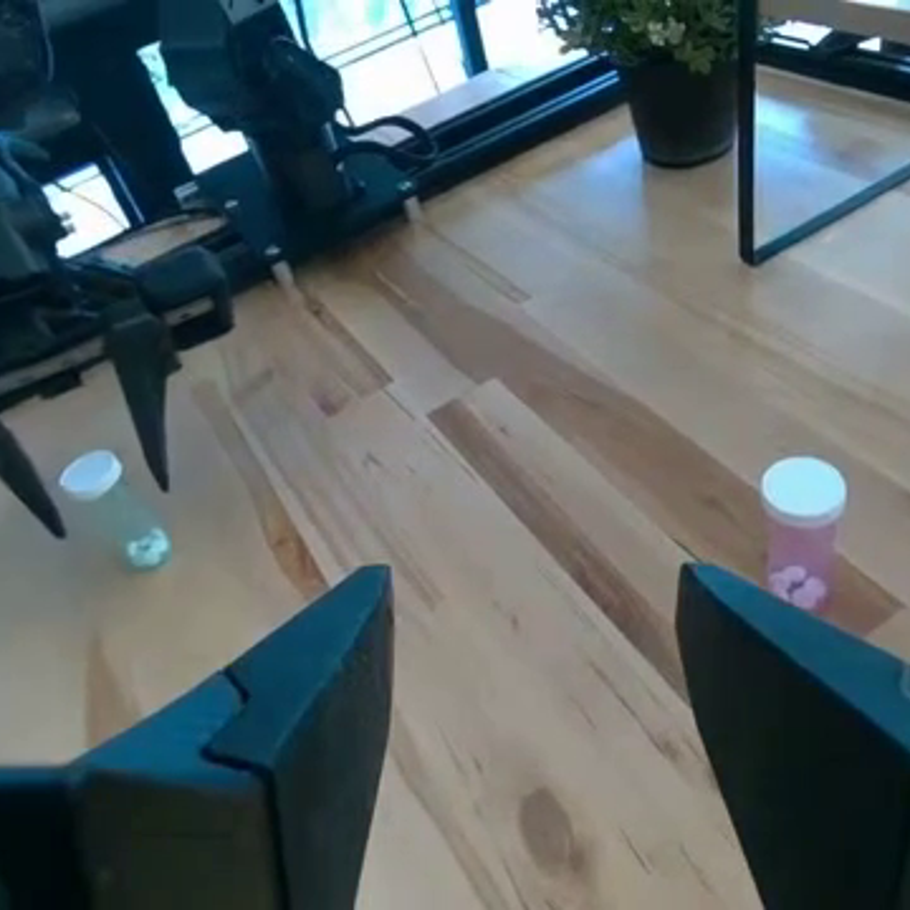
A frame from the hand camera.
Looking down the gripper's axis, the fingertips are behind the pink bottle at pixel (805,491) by 6.0 inches.
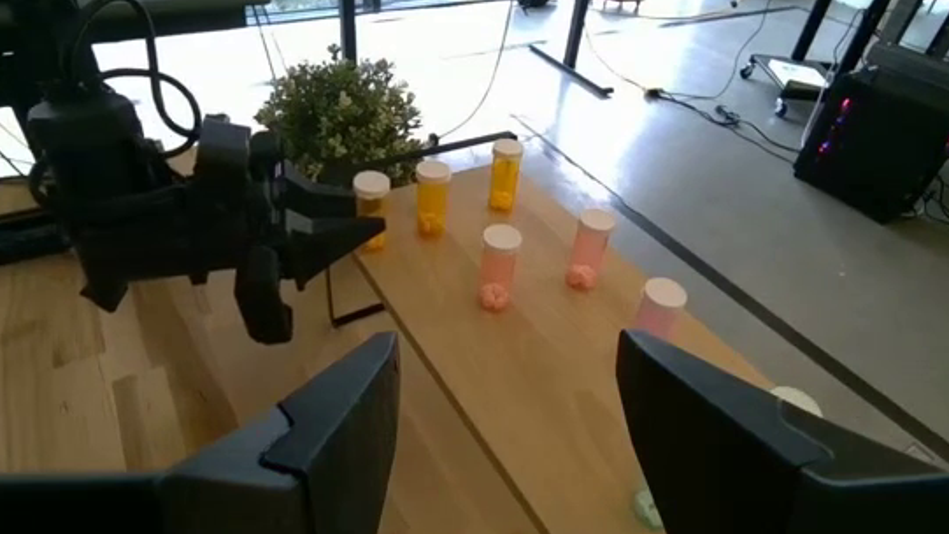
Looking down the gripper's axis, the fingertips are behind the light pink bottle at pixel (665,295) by 8.9 inches.
